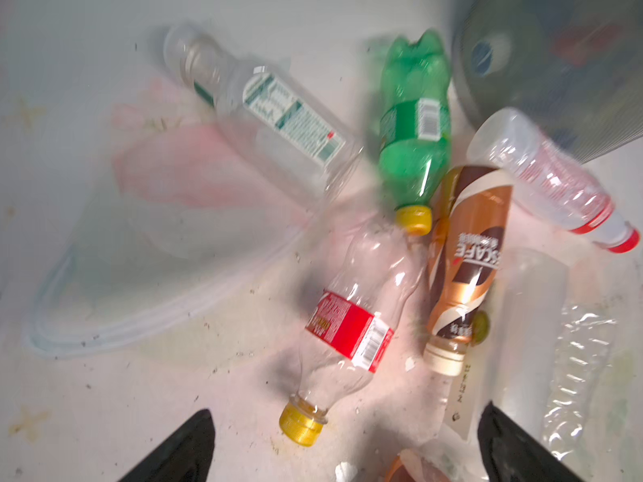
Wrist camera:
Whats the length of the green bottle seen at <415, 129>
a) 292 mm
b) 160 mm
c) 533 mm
b) 160 mm
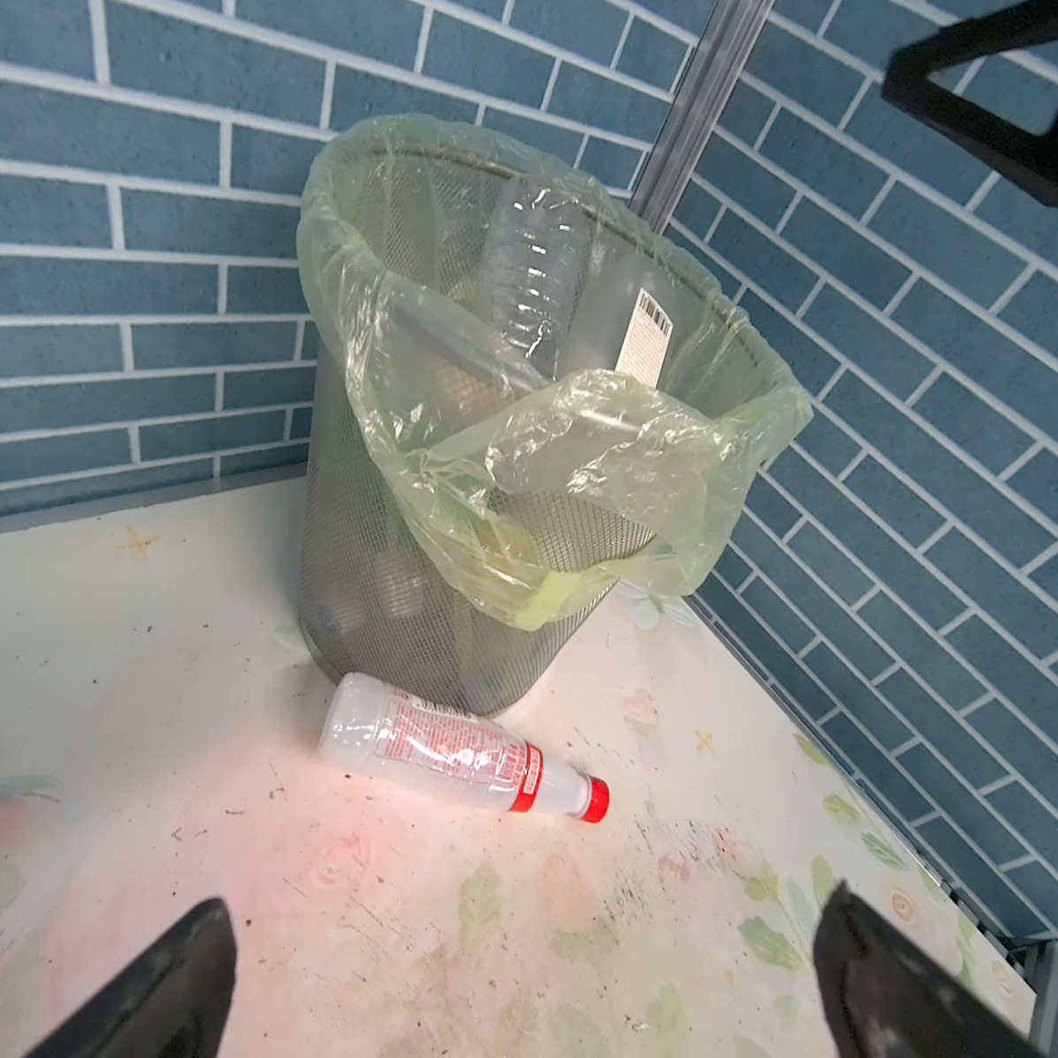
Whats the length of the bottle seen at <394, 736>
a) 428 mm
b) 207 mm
b) 207 mm
